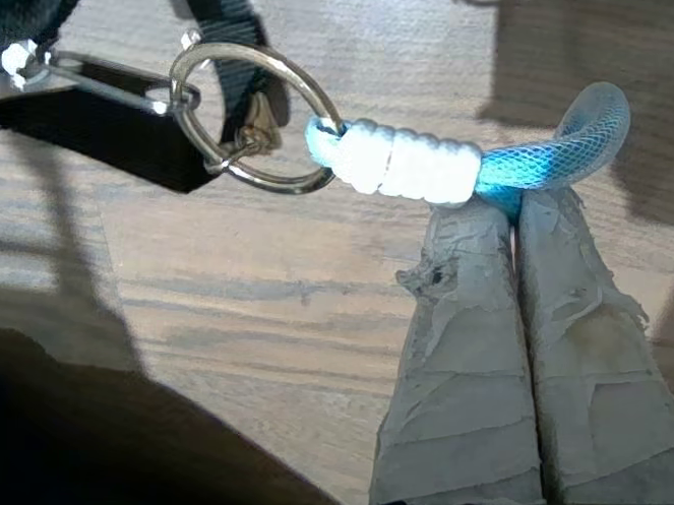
What depth does the camera see the surface at (38,112) at in inches?
=> 8.0
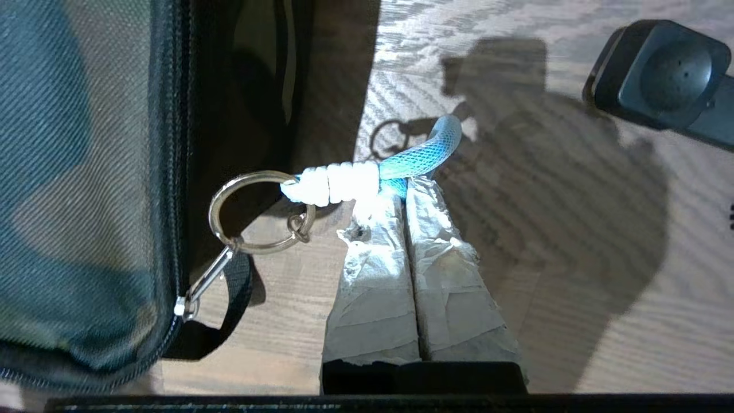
What depth does the camera see the surface at (124,228) at in inches?
=> 4.6
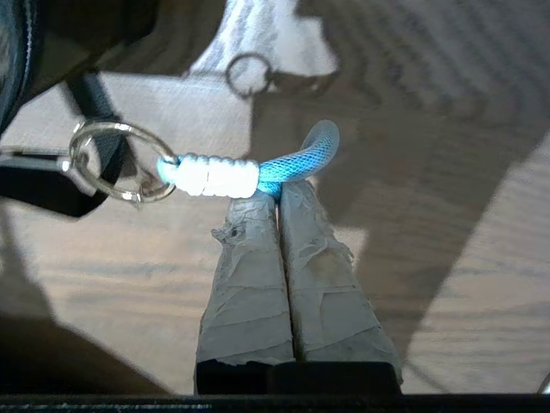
What depth does the camera see the surface at (170,47) at in inches?
=> 9.5
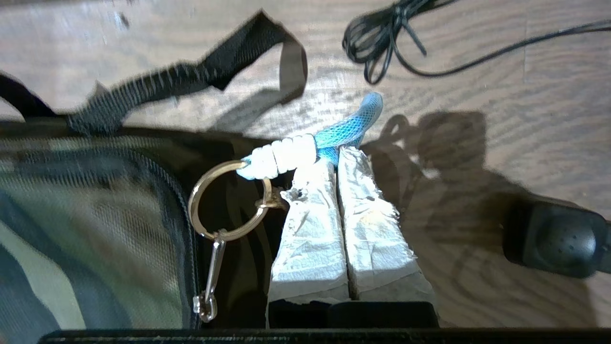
What depth does the camera see the surface at (515,114) at in inches?
=> 9.7
